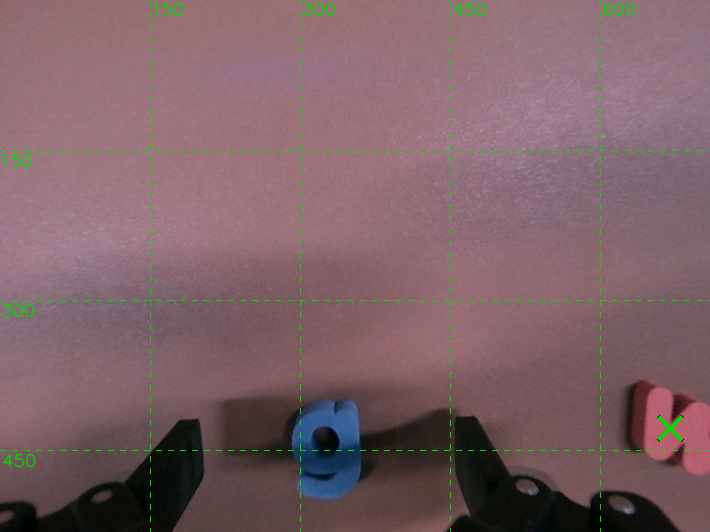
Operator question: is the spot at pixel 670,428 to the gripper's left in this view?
no

